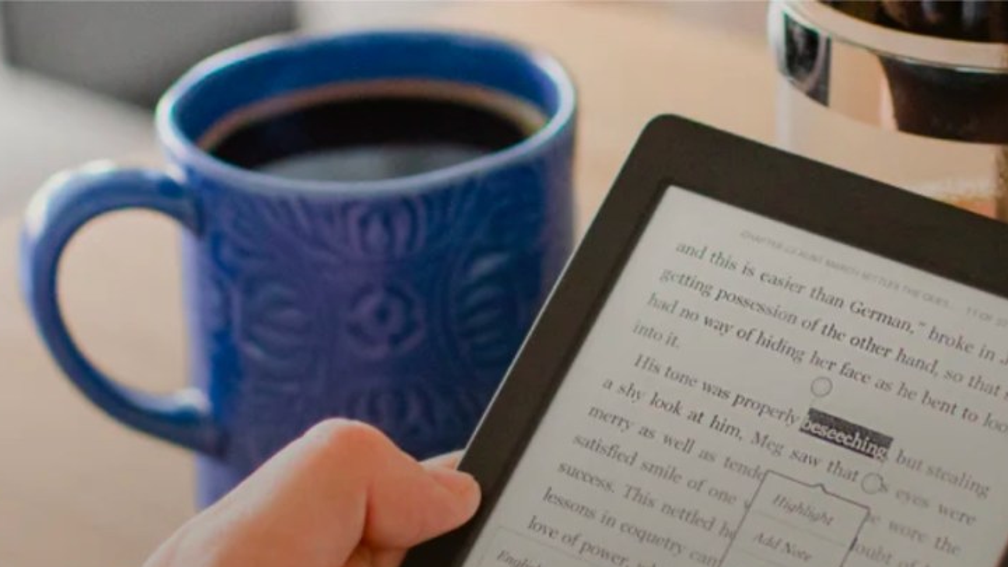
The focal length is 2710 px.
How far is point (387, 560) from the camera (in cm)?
50.7
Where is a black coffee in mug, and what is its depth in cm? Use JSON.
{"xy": [371, 130], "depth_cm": 59.6}
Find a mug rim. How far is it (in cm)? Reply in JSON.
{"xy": [359, 188], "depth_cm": 54.7}
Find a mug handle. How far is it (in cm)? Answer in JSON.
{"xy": [45, 308], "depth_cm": 57.0}
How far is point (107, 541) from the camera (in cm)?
60.7
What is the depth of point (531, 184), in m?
0.559
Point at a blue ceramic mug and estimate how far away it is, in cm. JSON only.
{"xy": [331, 254], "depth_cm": 55.1}
